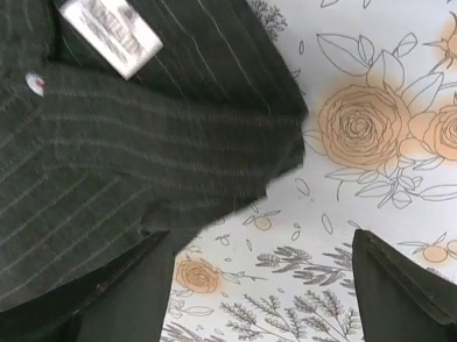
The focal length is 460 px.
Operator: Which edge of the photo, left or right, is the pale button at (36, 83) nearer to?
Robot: Left
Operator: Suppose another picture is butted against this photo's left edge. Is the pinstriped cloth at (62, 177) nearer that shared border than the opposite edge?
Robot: Yes
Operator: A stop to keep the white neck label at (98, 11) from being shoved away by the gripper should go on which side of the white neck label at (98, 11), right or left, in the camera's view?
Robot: Left
